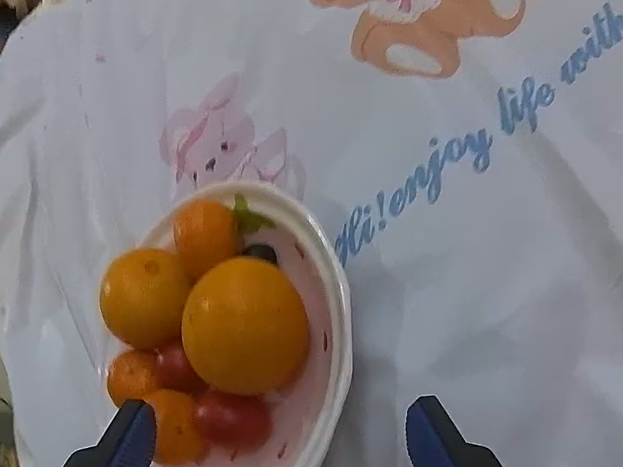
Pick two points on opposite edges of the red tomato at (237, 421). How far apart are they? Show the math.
True size ≈ 3.9 cm
Edges: (194, 415), (272, 426)
Size in pixels = √((272 - 194)² + (426 - 415)²) = 79 px
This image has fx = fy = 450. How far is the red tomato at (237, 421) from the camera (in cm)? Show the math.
Distance = focal length · true size / size in pixels = 450 · 3.9 / 79 = 22.2 cm
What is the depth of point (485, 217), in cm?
16.1
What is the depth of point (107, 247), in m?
0.337
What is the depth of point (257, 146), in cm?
25.7
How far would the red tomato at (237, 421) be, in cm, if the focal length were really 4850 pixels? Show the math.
Distance = focal length · true size / size in pixels = 4850 · 3.9 / 79 = 239.4 cm
